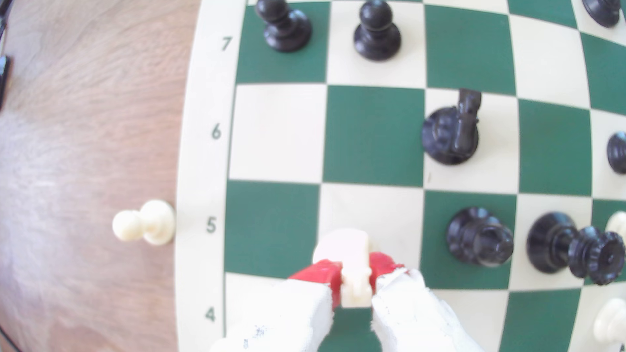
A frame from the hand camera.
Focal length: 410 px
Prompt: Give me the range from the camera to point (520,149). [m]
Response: about 0.138 m

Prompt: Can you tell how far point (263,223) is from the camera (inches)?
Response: about 6.0 in

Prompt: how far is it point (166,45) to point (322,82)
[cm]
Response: about 7.6 cm

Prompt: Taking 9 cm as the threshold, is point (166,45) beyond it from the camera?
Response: yes

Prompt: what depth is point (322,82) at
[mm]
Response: about 152 mm

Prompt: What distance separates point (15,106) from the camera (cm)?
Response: about 18.8 cm

